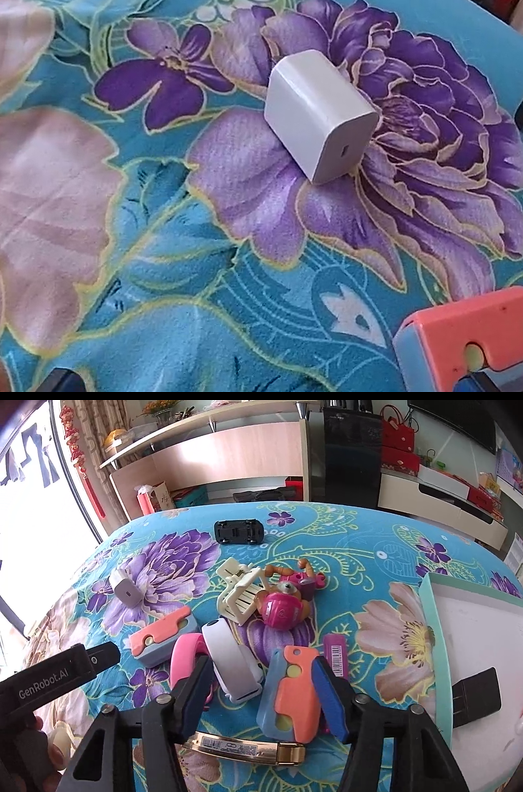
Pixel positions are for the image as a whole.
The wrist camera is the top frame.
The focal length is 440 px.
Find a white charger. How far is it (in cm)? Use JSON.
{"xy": [319, 116], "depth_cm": 16.1}
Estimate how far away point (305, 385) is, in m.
0.14
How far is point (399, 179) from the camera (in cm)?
19.7
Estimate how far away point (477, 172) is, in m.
0.21
